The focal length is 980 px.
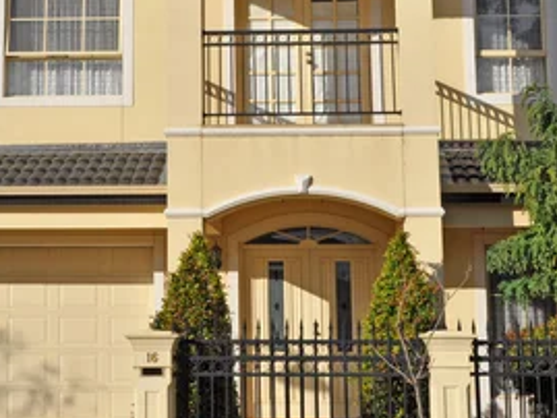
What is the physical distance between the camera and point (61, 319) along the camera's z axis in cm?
1341

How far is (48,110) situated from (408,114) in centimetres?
517

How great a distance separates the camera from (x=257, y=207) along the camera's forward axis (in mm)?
11954

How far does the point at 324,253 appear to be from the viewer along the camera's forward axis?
1280 centimetres

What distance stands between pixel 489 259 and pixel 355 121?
123 inches

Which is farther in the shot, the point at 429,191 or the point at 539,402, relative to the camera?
the point at 429,191

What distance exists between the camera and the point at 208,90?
42.5 ft

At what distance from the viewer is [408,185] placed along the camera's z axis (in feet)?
36.3

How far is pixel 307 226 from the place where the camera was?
12.7m

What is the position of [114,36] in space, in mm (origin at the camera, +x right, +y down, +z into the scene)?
(-2290, -2421, 13662)

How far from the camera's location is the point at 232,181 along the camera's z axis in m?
11.1

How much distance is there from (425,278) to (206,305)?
7.20 ft

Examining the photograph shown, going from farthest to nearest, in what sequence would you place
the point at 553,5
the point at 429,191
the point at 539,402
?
1. the point at 553,5
2. the point at 429,191
3. the point at 539,402

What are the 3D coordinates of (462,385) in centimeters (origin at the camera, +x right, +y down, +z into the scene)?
(157, 151, 844)

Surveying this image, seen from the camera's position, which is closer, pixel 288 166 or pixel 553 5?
pixel 288 166

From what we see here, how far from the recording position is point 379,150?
11153mm

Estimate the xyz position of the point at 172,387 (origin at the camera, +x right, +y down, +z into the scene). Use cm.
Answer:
(-92, 156, 864)

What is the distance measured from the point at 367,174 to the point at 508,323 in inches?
123

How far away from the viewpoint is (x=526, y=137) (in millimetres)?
13056

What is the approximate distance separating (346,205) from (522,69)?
344 cm

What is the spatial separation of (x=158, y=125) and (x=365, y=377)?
5.83m

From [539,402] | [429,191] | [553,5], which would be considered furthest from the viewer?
[553,5]

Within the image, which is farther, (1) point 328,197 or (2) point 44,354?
(2) point 44,354
